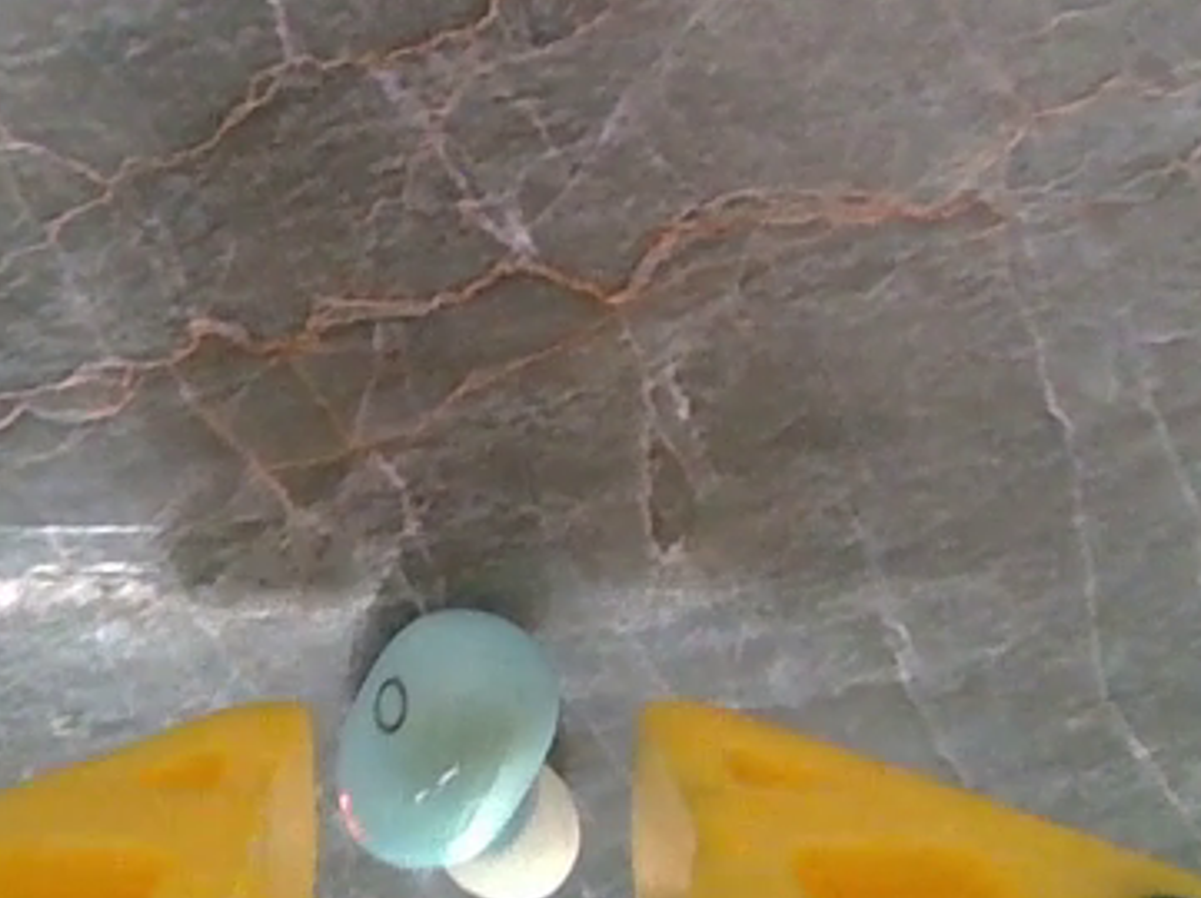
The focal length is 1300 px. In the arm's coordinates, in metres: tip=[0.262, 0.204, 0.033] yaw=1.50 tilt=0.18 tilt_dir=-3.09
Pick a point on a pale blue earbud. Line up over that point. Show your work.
Pale blue earbud: pixel (454, 740)
Going straight down, the gripper lands at: (479, 699)
Offset right in the image ≈ -0.003 m
Offset up in the image ≈ -0.002 m
Image right, in the arm's axes = (cos(yaw), sin(yaw)) = (cos(1.50), sin(1.50)) = (0.071, 0.997)
Image up, in the arm's axes = (-sin(yaw), cos(yaw)) = (-0.997, 0.071)
Move = offset right · image right + offset up · image up = -0.003 · (0.071, 0.997) + (-0.002) · (-0.997, 0.071) = (0.002, -0.003) m
Goal = tip + move = (0.262, 0.204) + (0.002, -0.003) = (0.264, 0.201) m
Distance to move = √(0.002² + (-0.003)²) = 0.004 m
Lined up before the move (within 0.02 m)? 0.004 < 0.02, so yes
